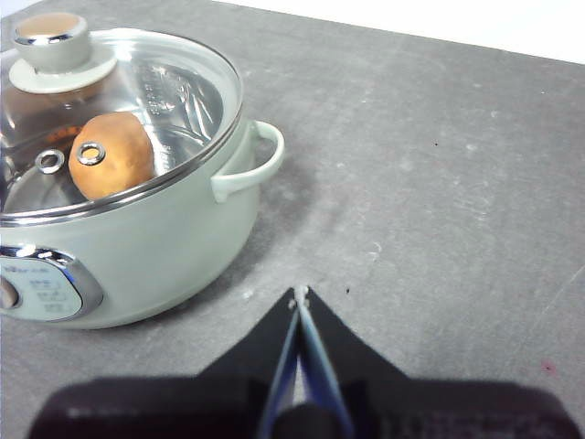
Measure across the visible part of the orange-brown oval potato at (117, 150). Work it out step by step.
True span ≈ 6.5 cm
Edge pixels: (69, 166), (149, 140)
Span in pixels = √((149 − 69)² + (166 − 140)²) = 84 px
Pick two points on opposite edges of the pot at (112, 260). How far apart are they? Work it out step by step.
True span ≈ 24.1 cm
Edge pixels: (140, 318), (143, 30)
Span in pixels = √((143 − 140)² + (318 − 30)²) = 288 px
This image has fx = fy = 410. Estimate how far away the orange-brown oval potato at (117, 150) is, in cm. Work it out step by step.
Distance from the camera = focal length × true span / span in pixels = 410 × 6.5 / 84 = 31.7 cm
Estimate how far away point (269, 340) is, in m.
0.094
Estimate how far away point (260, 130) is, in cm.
31.6
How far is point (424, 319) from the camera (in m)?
0.337
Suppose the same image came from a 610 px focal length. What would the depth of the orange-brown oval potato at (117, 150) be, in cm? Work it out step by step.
Distance from the camera = focal length × true span / span in pixels = 610 × 6.5 / 84 = 47.2 cm
